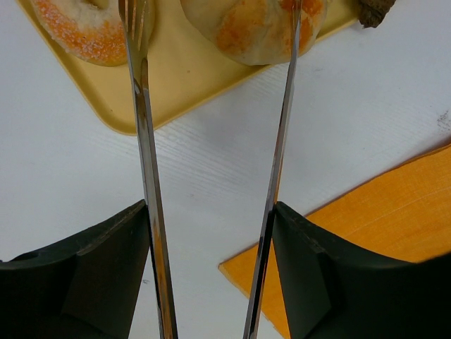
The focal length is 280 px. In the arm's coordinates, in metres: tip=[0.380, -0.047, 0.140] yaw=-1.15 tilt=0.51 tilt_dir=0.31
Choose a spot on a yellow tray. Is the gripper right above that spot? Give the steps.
Yellow tray: pixel (183, 78)
Spot straight below the gripper: (209, 145)
Gap right in the image: about -0.021 m
Gap up in the image: about 0.060 m
Image right, in the arm's axes = (cos(yaw), sin(yaw)) = (cos(-1.15), sin(-1.15)) = (0.408, -0.913)
Image up, in the arm's axes = (-sin(yaw), cos(yaw)) = (0.913, 0.408)
Move = gap right * image right + gap up * image up = -0.021 * (0.408, -0.913) + 0.060 * (0.913, 0.408) = (0.046, 0.044) m
New position = tip + move = (0.380, -0.047) + (0.046, 0.044) = (0.426, -0.003) m
Length of the move = sqrt(0.046^2 + 0.044^2) = 0.064 m
Lined up (within 0.02 m)? 0.064 >= 0.02, so no
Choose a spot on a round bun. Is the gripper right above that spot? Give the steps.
Round bun: pixel (250, 28)
Spot straight below the gripper: (209, 145)
Gap right in the image: about 0.027 m
Gap up in the image: about 0.093 m
Image right, in the arm's axes = (cos(yaw), sin(yaw)) = (cos(-1.15), sin(-1.15)) = (0.408, -0.913)
Image up, in the arm's axes = (-sin(yaw), cos(yaw)) = (0.913, 0.408)
Move = gap right * image right + gap up * image up = 0.027 * (0.408, -0.913) + 0.093 * (0.913, 0.408) = (0.096, 0.013) m
New position = tip + move = (0.380, -0.047) + (0.096, 0.013) = (0.476, -0.034) m
Length of the move = sqrt(0.096^2 + 0.013^2) = 0.097 m
Lined up (within 0.02 m)? 0.097 >= 0.02, so no
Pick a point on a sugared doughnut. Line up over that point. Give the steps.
Sugared doughnut: pixel (77, 32)
Spot straight below the gripper: (209, 145)
Gap right in the image: about -0.090 m
Gap up in the image: about 0.092 m
Image right, in the arm's axes = (cos(yaw), sin(yaw)) = (cos(-1.15), sin(-1.15)) = (0.408, -0.913)
Image up, in the arm's axes = (-sin(yaw), cos(yaw)) = (0.913, 0.408)
Move = gap right * image right + gap up * image up = -0.090 * (0.408, -0.913) + 0.092 * (0.913, 0.408) = (0.047, 0.120) m
New position = tip + move = (0.380, -0.047) + (0.047, 0.120) = (0.427, 0.073) m
Length of the move = sqrt(0.047^2 + 0.120^2) = 0.129 m
Lined up before moving (within 0.02 m)? 0.129 >= 0.02, so no
